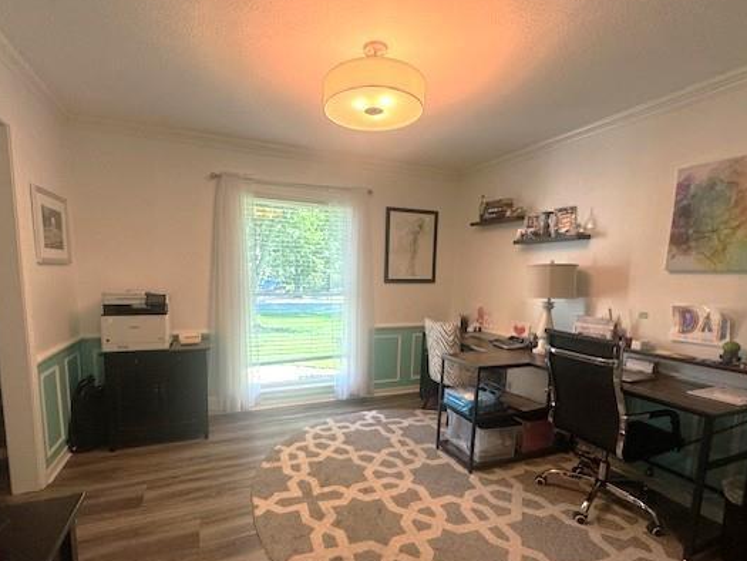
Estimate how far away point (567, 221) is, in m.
3.080
